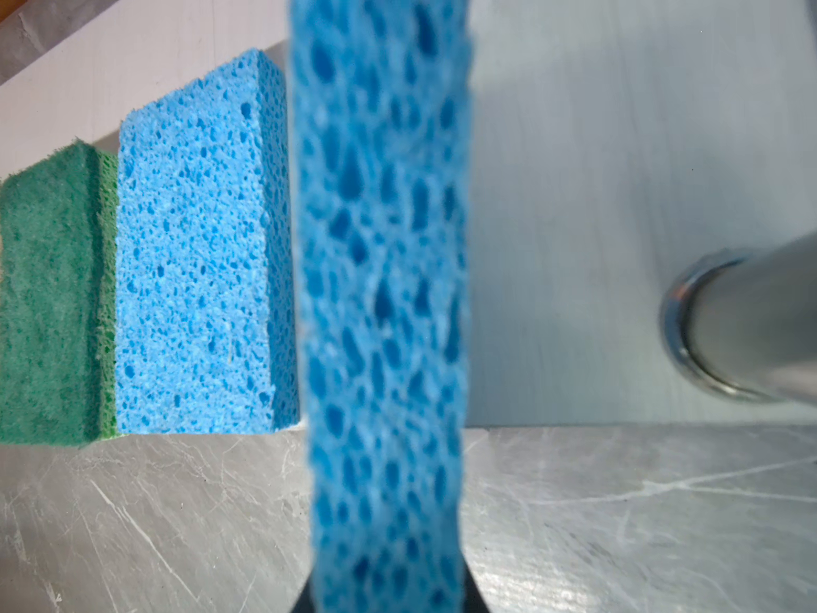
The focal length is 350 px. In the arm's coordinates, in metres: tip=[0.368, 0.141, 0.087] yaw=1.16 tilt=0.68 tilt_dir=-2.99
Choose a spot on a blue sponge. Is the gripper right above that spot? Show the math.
Blue sponge: pixel (207, 339)
Where the gripper would land: (404, 495)
Gap right in the picture: about -0.076 m
Gap up in the picture: about 0.042 m
Picture right, in the arm's axes = (cos(yaw), sin(yaw)) = (cos(1.16), sin(1.16)) = (0.399, 0.917)
Picture up, in the arm's axes = (-sin(yaw), cos(yaw)) = (-0.917, 0.399)
Move = gap right * picture right + gap up * picture up = -0.076 * (0.399, 0.917) + 0.042 * (-0.917, 0.399) = (-0.069, -0.053) m
New position = tip + move = (0.368, 0.141) + (-0.069, -0.053) = (0.299, 0.088) m
Length of the move = sqrt((-0.069)^2 + (-0.053)^2) = 0.087 m
Lined up (within 0.02 m)? 0.087 >= 0.02, so no
